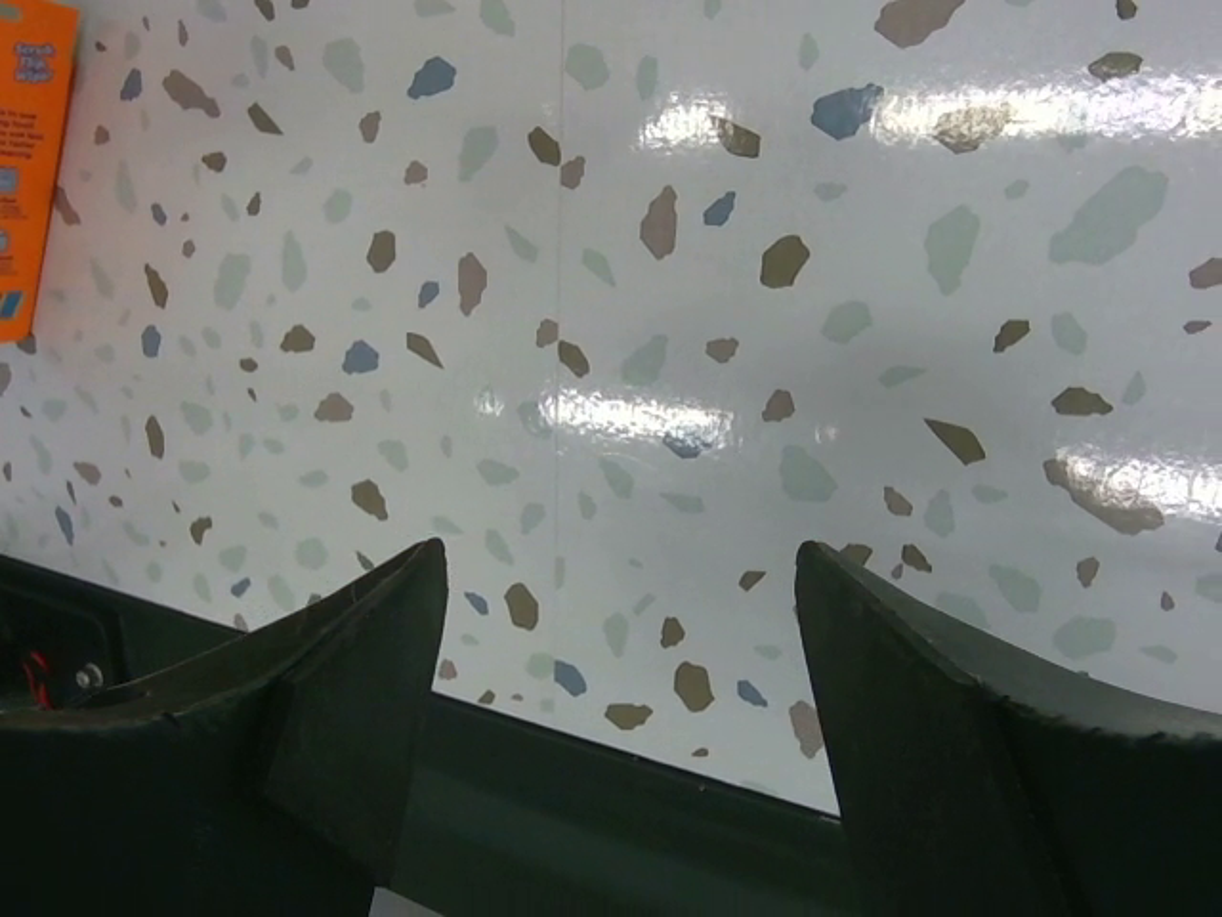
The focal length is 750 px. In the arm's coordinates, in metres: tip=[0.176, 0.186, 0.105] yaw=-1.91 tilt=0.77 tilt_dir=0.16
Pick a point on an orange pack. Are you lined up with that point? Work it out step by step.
Orange pack: pixel (35, 170)
Going straight down, the gripper lands at: (751, 467)
Error right in the picture ≈ -0.311 m
Error up in the picture ≈ 0.106 m
Picture right, in the arm's axes = (cos(yaw), sin(yaw)) = (cos(-1.91), sin(-1.91)) = (-0.333, -0.943)
Picture up, in the arm's axes = (-sin(yaw), cos(yaw)) = (0.943, -0.333)
Move = error right × picture right + error up × picture up = -0.311 × (-0.333, -0.943) + 0.106 × (0.943, -0.333) = (0.204, 0.258) m
Target = tip + move = (0.176, 0.186) + (0.204, 0.258) = (0.380, 0.444) m
Distance to move = √(0.204² + 0.258²) = 0.329 m
Lined up (within 0.02 m)? 0.329 ≥ 0.02, so no
